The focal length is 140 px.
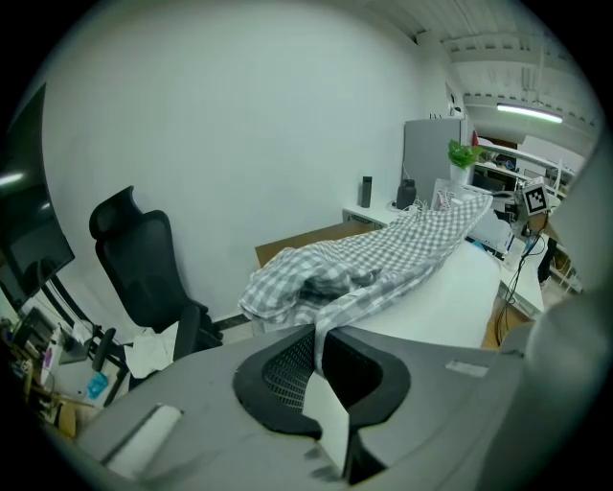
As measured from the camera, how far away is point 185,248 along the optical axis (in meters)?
0.66

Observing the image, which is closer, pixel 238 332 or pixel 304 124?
pixel 304 124

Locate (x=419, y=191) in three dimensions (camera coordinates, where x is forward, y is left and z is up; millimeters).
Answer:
(1016, -937, 486)

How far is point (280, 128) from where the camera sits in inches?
23.96

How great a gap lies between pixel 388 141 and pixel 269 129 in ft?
3.01

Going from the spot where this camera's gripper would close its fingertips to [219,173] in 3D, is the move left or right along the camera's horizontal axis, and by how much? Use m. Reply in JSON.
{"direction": "left", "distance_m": 0.445}

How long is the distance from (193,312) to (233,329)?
68.7 centimetres

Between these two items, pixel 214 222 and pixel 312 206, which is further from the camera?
pixel 312 206

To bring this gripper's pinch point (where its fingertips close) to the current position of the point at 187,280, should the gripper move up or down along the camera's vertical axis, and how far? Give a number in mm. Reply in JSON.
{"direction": "down", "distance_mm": 149}

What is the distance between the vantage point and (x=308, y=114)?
0.63 meters

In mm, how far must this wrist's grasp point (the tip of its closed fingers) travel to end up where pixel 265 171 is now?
771

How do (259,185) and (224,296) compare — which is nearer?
(259,185)

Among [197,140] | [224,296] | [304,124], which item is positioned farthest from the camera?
[224,296]

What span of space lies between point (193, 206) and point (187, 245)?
0.22 meters

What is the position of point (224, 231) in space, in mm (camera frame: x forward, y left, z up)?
(725, 469, 90)

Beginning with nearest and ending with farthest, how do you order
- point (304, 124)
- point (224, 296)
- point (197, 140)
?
point (197, 140)
point (304, 124)
point (224, 296)

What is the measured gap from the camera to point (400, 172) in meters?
1.10

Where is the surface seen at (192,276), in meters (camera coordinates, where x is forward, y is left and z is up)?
(0.736, 0.717, -0.177)

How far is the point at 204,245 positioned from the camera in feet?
2.30

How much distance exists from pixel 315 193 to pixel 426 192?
94.3 cm

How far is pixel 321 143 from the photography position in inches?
28.83

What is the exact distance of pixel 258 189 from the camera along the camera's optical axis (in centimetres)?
71.0

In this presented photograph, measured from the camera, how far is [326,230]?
0.73 meters

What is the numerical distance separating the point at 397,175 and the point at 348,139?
2.097 feet

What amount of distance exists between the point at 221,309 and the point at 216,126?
1133 millimetres

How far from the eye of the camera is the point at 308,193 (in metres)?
0.85

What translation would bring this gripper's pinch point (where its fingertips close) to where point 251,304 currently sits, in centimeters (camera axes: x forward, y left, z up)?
(10.3, 10.1, -3.7)
